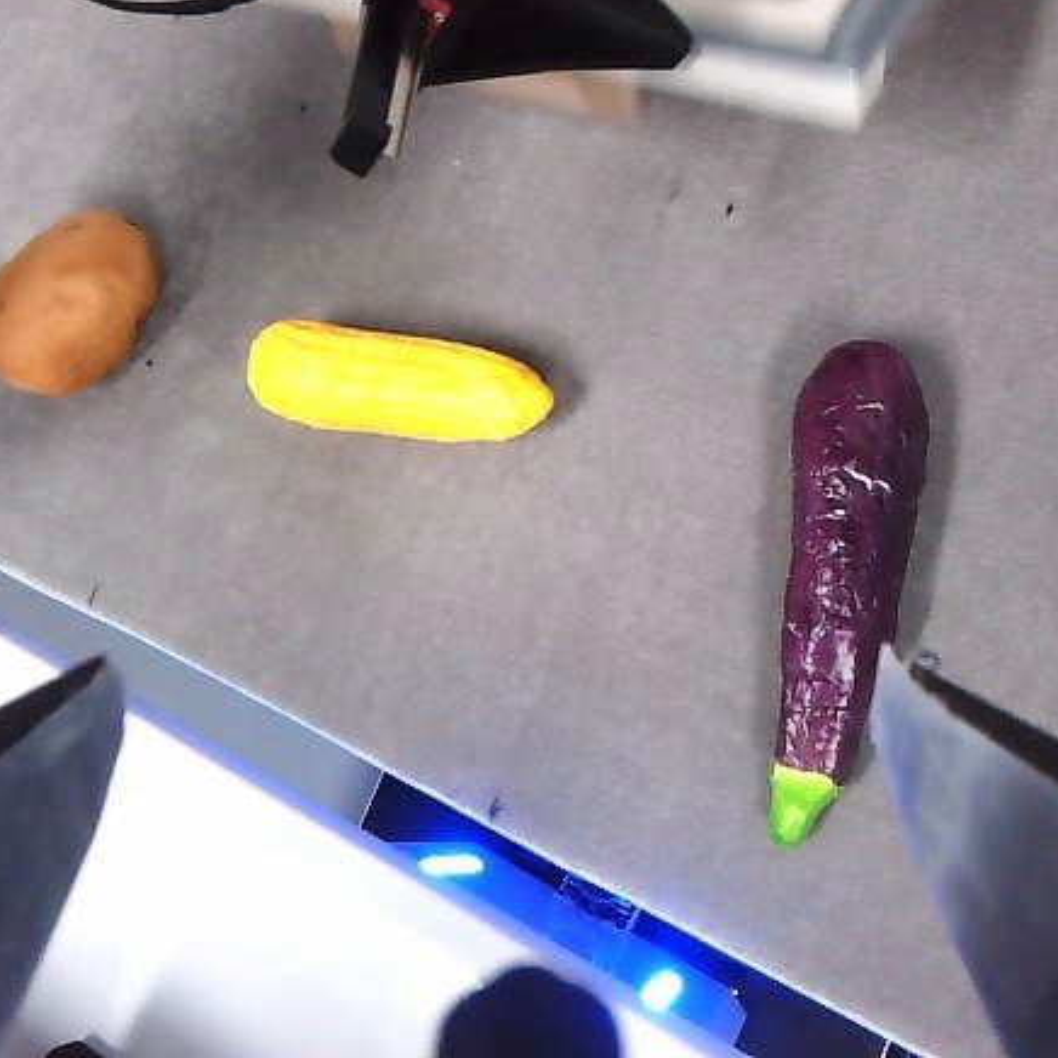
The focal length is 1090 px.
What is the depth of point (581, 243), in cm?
45.0
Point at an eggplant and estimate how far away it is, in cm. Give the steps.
Position in the image: (860, 425)
Opposite edges: (839, 793), (866, 340)
Span in pixels = √((866 - 839)² + (793 - 340)²) = 454 px
Actual span ≈ 15.0 cm
Distance from the camera = focal length × actual span / span in pixels = 1090 × 15.0 / 454 = 36.0 cm
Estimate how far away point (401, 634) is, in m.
0.446
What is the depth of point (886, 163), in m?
0.409
